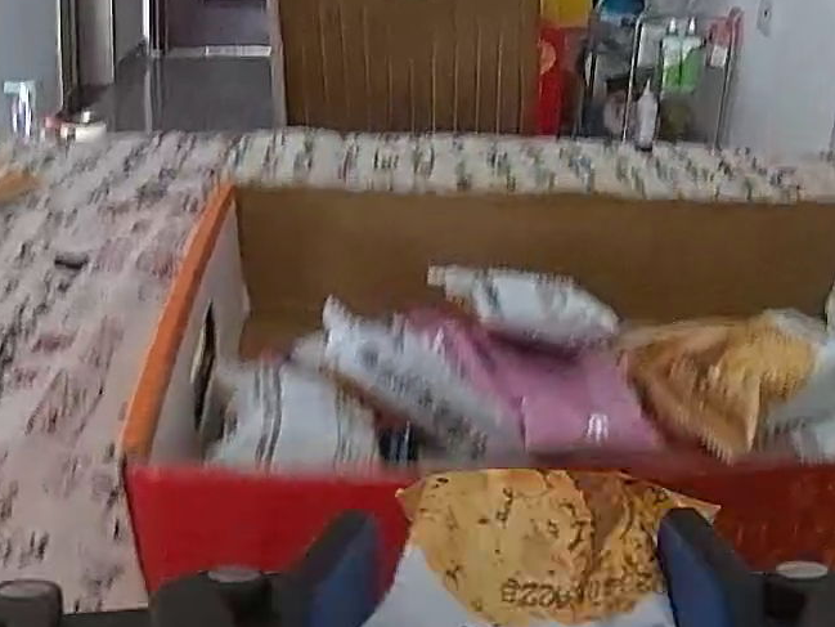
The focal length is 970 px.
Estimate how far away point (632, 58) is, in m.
2.20
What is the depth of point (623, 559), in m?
0.13
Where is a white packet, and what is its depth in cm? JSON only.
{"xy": [517, 305], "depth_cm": 35.5}
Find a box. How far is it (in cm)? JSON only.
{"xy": [268, 254], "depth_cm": 44.4}
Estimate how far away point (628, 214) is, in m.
0.46
